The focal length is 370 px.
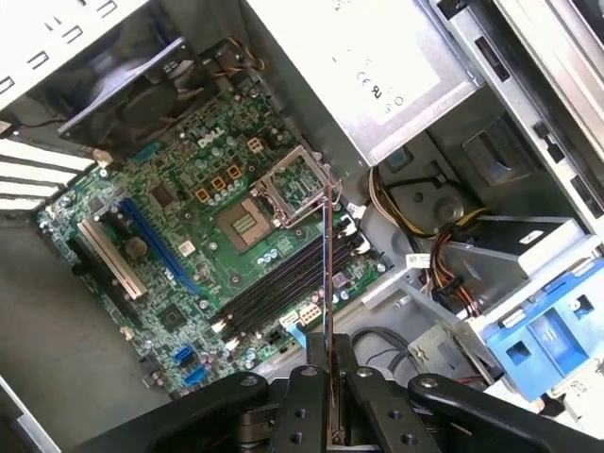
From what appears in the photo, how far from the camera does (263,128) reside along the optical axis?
0.347 metres

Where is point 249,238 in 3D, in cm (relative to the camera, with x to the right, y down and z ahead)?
(-5.0, 0.7, 35.0)

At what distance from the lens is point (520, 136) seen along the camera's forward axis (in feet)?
0.682

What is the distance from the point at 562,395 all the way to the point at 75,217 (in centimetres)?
40.7

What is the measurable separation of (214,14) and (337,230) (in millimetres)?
195

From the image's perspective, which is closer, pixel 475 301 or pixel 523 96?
pixel 523 96

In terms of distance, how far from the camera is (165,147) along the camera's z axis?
34.8 cm

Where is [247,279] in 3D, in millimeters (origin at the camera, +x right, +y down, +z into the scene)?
(-52, 47, 355)

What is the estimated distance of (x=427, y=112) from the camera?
20.9 centimetres

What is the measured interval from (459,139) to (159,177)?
269 millimetres

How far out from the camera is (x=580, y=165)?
0.200 metres

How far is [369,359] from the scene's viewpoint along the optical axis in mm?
372

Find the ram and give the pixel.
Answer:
(327, 275)

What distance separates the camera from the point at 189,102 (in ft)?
0.924

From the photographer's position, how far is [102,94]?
0.675 feet

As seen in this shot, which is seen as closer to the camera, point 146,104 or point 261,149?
point 146,104

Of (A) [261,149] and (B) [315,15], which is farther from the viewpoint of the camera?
(A) [261,149]

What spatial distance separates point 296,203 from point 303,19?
0.565 feet
